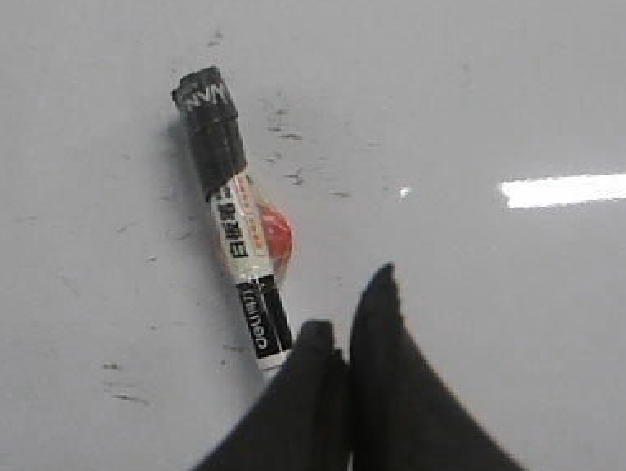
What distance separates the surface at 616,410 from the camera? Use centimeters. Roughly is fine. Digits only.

31

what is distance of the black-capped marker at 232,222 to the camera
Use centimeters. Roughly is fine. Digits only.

30

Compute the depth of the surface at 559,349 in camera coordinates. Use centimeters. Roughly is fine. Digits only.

32

